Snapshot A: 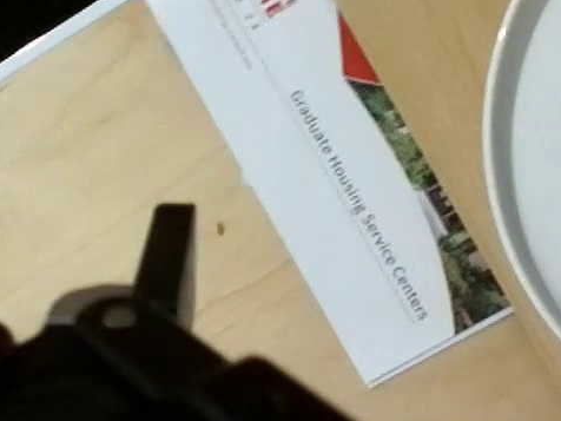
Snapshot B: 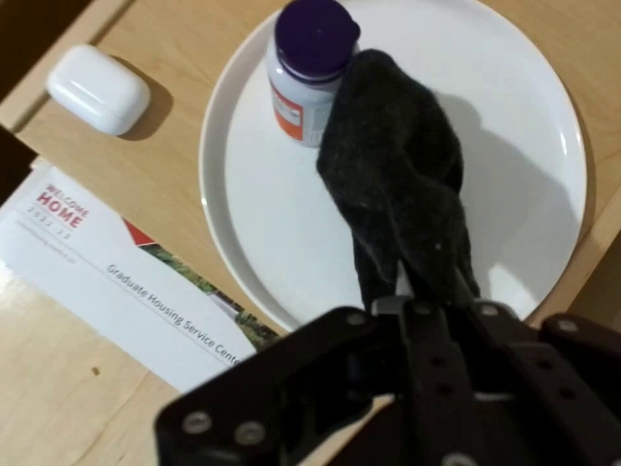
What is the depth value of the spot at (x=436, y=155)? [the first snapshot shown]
38 centimetres.
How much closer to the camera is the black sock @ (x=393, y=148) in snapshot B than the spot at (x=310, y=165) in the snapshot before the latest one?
26 centimetres.
